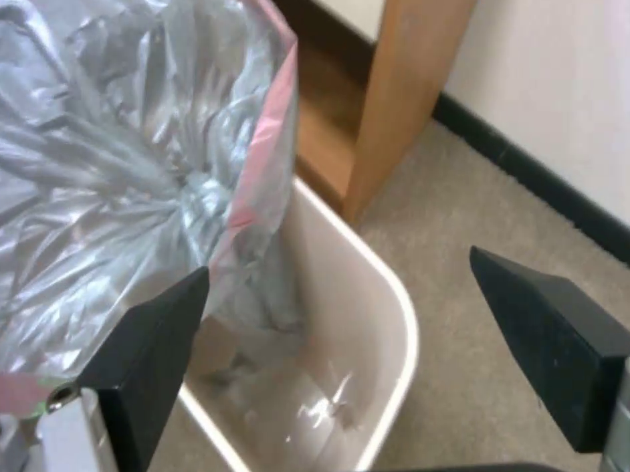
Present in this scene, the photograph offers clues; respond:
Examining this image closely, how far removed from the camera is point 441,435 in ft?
1.60

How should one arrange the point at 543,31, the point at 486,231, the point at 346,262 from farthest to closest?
the point at 486,231, the point at 543,31, the point at 346,262

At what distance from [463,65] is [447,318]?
0.38 metres

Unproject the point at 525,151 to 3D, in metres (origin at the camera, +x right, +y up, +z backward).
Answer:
(0.422, 0.127, -0.647)

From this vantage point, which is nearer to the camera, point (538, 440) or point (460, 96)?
point (538, 440)

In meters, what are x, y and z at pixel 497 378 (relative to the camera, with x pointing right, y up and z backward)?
(0.298, -0.176, -0.528)

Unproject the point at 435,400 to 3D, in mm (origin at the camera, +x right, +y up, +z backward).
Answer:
(188, -194, -507)

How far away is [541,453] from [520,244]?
0.28 metres

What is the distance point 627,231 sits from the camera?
592mm

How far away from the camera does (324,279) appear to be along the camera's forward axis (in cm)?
36.7

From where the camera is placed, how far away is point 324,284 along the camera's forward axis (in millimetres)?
370

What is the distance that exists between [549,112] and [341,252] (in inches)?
20.08

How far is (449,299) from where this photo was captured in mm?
575

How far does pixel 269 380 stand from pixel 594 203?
2.117ft

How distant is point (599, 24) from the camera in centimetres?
48.5

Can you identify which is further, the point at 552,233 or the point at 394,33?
the point at 552,233

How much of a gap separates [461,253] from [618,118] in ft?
0.95

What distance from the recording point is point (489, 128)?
67.0 centimetres

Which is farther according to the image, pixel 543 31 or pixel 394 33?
pixel 543 31

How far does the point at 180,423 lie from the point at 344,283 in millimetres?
301

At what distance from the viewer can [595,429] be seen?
7.7 centimetres

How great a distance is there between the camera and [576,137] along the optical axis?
0.58 m

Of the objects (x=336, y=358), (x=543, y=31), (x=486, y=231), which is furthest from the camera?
(x=486, y=231)
